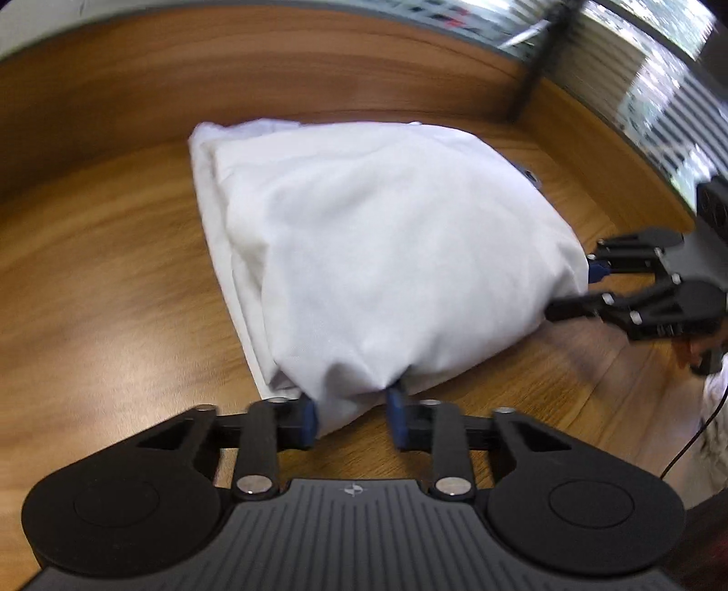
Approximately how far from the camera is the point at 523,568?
0.04 m

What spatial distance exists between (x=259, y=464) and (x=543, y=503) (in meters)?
0.06

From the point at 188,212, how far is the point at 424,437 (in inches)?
7.84

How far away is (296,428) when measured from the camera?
9.4cm

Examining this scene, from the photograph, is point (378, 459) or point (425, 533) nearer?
point (425, 533)

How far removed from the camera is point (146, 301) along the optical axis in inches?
6.28

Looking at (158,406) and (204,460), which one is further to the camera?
(158,406)

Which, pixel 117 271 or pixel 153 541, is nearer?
pixel 153 541

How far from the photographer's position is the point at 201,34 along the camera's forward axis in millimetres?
182

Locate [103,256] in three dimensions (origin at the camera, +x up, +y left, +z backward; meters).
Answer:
(0.029, 0.159, -0.163)

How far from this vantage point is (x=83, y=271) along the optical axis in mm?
153

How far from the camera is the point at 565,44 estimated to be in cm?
37.3

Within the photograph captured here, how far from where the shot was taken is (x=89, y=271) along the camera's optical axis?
15.5 centimetres

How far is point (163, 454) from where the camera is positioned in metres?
0.06

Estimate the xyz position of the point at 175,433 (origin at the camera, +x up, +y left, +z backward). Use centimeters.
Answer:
(-3.5, 5.0, -7.7)

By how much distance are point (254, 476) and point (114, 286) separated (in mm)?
159
